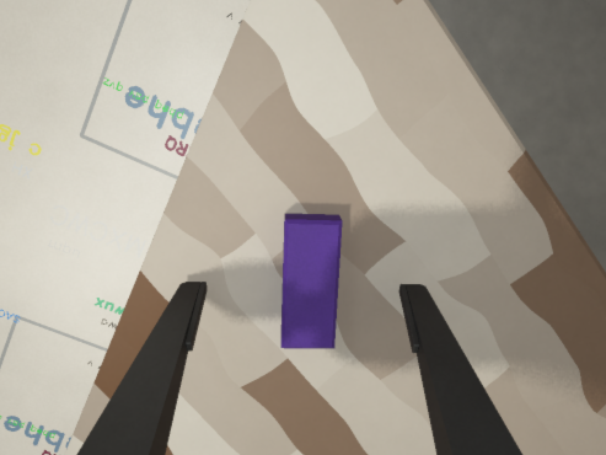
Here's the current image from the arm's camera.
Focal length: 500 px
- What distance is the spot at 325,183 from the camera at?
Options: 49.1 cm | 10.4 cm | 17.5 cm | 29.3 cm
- 17.5 cm
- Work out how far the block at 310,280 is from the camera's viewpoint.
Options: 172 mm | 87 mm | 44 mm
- 172 mm
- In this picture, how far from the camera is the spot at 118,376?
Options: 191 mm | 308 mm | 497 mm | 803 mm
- 191 mm
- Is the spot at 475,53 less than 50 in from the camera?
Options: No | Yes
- Yes
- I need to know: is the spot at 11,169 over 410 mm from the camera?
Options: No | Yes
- No
